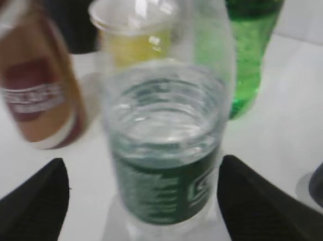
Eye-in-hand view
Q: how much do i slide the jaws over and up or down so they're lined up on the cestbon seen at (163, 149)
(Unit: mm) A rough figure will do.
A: Right 7 mm and up 20 mm
